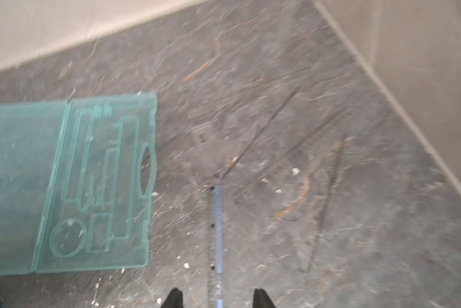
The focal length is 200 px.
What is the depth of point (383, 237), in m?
0.261
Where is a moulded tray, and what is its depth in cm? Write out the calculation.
Pixel: (50, 198)
Edges: (44, 102), (54, 271)
Apparent size = sqrt((54 - 44)^2 + (271 - 102)^2) = 169 px
Real size ≈ 27.2 cm
Distance from the camera = focal length * real size / apparent size = 200 * 27.2 / 169 = 32.2 cm
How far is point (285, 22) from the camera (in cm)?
38.7
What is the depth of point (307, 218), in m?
0.274
